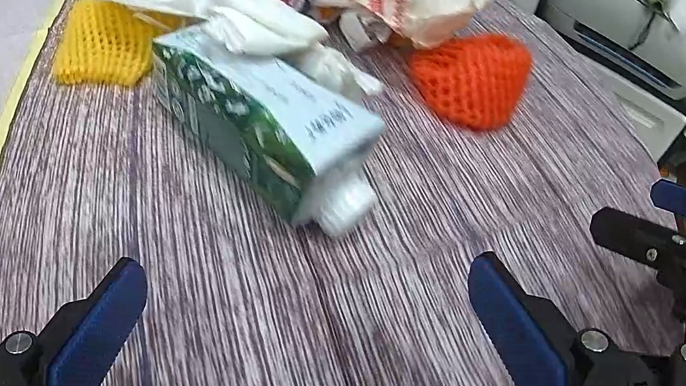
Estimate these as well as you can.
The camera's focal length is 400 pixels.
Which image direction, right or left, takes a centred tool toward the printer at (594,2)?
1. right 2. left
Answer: 1
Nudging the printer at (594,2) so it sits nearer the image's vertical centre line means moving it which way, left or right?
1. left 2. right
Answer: 1
